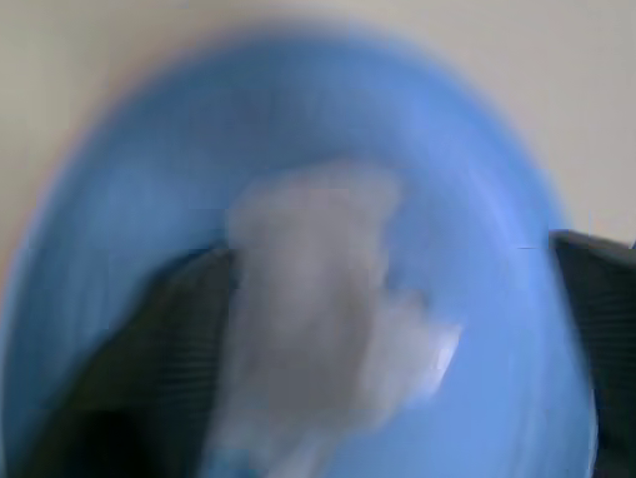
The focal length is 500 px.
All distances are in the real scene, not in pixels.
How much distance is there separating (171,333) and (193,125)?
0.252 ft

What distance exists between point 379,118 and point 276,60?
0.129ft

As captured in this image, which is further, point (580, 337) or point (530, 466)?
point (530, 466)

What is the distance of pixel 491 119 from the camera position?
7.23 inches

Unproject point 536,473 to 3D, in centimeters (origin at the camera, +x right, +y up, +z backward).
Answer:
(7.9, -8.5, -17.6)

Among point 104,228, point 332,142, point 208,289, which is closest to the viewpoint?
point 208,289

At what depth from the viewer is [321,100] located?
0.509ft

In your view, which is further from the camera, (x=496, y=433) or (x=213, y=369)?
(x=496, y=433)

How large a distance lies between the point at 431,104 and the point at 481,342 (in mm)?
89

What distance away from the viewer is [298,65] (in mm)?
151

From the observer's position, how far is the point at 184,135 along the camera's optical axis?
132mm

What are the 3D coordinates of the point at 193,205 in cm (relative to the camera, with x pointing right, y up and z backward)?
(-3.2, 0.9, -13.0)

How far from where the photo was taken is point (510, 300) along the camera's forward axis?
0.630 ft

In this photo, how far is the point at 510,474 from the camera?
0.570 ft

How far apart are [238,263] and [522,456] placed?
141 millimetres

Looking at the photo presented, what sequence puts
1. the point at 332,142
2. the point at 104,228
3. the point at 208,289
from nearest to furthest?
the point at 208,289
the point at 104,228
the point at 332,142

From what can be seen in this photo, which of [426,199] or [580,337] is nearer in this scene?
[580,337]

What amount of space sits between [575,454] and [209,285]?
0.165 m

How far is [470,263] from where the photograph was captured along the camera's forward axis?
186 millimetres

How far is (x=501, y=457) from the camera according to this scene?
0.574 ft

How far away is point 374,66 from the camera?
160 millimetres

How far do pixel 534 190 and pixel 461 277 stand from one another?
48mm

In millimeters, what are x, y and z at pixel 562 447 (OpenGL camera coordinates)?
(91, -78, -180)
